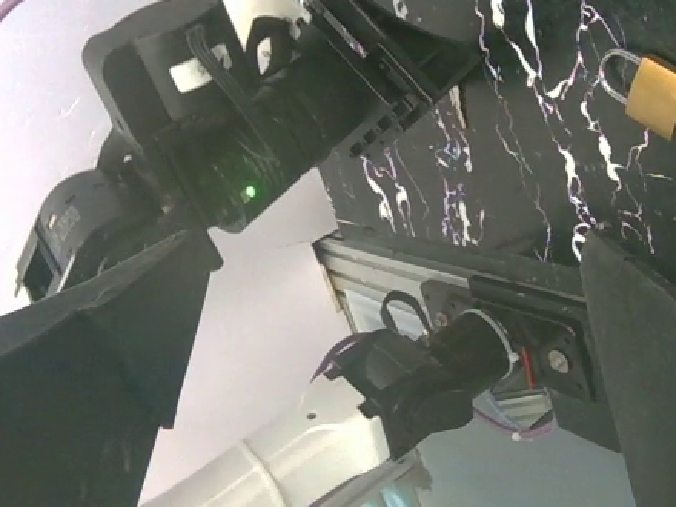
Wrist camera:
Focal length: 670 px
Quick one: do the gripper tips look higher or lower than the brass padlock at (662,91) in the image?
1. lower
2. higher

1

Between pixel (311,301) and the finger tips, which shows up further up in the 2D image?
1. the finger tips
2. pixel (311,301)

1

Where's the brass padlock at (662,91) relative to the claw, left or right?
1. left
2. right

2

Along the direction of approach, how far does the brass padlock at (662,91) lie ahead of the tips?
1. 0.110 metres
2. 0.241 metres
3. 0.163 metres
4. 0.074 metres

3

